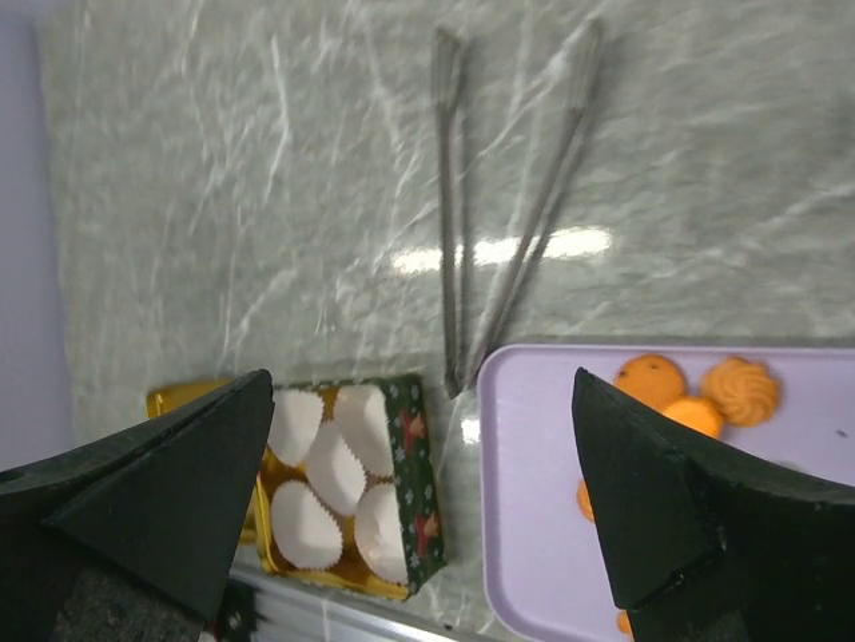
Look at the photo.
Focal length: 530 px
**From the camera's view, which way, left or right, would the gripper need to slide to meet the orange cookie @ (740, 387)?**
right

**To keep the orange cookie in view, which half of the photo should you cover, the right or left?**
left

